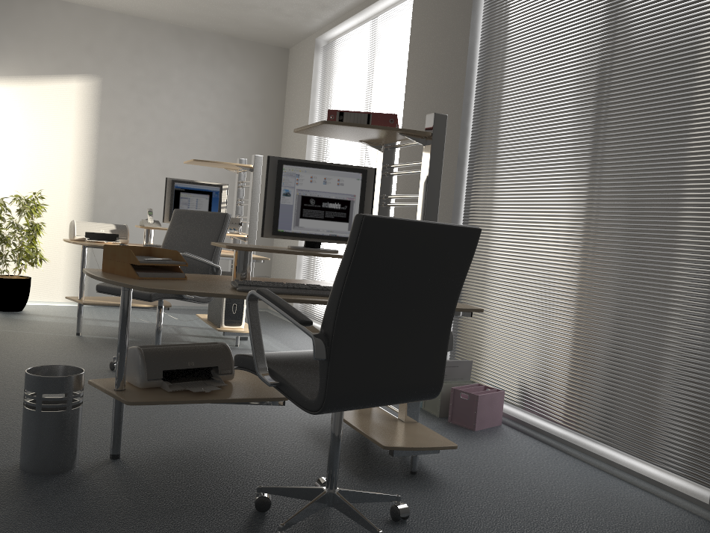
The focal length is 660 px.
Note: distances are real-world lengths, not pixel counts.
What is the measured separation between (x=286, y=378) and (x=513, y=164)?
2.38m

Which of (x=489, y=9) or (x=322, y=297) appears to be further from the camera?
(x=489, y=9)

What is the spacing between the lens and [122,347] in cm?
264

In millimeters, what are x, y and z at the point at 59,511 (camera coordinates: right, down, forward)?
(-968, 802, 2166)

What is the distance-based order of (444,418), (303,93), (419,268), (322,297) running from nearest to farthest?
(419,268), (322,297), (444,418), (303,93)

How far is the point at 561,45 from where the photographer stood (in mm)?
3621

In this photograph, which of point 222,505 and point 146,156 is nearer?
point 222,505

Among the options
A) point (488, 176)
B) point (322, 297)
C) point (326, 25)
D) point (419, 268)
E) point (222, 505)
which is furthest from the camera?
point (326, 25)

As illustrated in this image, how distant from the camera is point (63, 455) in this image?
2478 millimetres

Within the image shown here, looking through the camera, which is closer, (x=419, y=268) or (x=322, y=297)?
(x=419, y=268)

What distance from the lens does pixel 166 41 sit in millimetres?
6922

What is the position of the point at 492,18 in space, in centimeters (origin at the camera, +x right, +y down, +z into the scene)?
(87, -157, 419)

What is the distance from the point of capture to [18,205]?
6126mm

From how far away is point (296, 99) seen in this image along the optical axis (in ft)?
23.6

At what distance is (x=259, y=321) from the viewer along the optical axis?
216 cm

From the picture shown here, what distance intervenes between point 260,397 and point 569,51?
7.97 feet

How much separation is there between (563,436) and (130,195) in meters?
5.15

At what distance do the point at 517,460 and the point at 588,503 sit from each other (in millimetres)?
482

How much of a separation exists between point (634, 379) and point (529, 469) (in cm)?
64

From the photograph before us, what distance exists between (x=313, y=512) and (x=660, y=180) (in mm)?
2098

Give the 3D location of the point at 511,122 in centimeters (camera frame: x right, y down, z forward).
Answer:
(94, -86, 397)

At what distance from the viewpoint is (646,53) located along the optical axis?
310 centimetres

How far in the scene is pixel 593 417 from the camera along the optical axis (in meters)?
3.25
